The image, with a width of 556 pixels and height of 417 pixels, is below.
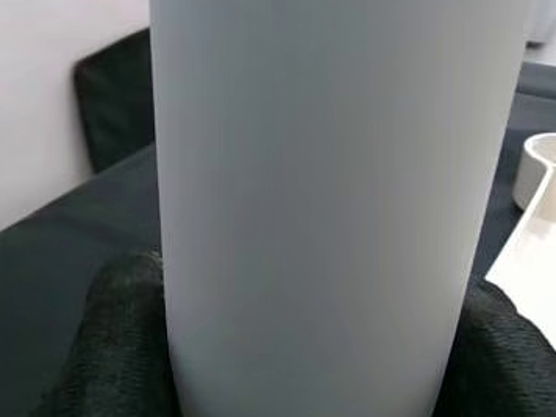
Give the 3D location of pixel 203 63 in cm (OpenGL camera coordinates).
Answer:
(-0.7, 1.3, -5.7)

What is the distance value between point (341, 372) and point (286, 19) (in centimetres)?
3.4

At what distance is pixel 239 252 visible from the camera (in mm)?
60

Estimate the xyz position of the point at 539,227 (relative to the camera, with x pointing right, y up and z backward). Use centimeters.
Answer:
(17.1, -1.3, -42.5)

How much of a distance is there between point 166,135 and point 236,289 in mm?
17

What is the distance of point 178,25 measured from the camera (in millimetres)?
59

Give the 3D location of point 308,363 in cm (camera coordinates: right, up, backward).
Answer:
(0.3, -1.5, -6.3)

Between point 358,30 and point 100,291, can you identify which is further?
point 100,291

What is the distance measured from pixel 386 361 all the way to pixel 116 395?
0.091ft

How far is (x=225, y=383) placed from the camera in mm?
66

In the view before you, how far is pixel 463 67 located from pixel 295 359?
3.1 cm

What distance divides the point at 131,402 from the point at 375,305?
2.6 cm

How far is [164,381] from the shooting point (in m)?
0.068

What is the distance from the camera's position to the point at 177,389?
72 mm

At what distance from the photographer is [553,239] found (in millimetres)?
414

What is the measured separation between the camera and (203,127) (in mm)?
59

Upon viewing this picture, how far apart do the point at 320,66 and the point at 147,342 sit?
37 mm

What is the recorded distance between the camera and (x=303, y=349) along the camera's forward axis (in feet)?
0.203

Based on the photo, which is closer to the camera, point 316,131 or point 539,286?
point 316,131

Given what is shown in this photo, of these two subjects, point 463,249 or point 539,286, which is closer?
point 463,249

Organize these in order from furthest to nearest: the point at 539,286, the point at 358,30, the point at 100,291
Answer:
the point at 539,286, the point at 100,291, the point at 358,30

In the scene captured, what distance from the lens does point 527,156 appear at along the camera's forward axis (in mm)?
464

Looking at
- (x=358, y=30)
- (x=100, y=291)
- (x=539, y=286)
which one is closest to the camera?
(x=358, y=30)
